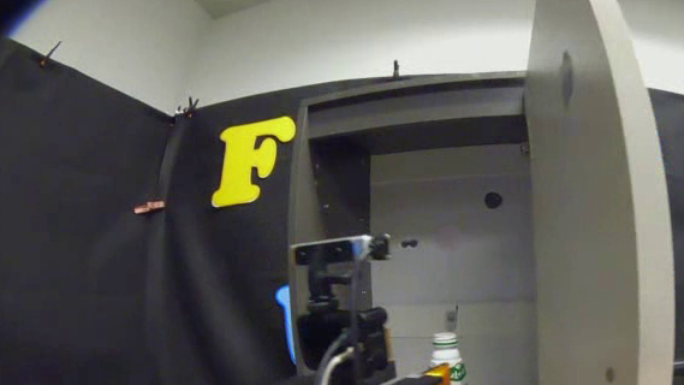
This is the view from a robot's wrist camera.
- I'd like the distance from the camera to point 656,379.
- Somewhere near 7.2 centimetres.
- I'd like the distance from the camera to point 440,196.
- Somewhere near 74.3 centimetres.
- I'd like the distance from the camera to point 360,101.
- Somewhere near 54.9 centimetres.
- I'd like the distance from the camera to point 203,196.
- Somewhere near 108.9 centimetres.
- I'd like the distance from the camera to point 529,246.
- Somewhere near 65.2 centimetres.
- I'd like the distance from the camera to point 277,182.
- Somewhere near 101.0 centimetres.
